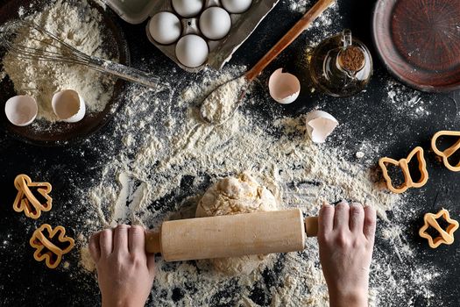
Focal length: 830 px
depth of the ball of dough (inches) = 45
camera range to the empty eggshell half at pixel (284,87) (inches) = 47
depth reading for the spot at (212,120) (inches) = 47
the wooden rolling pin depth (from camera) (inches) = 43
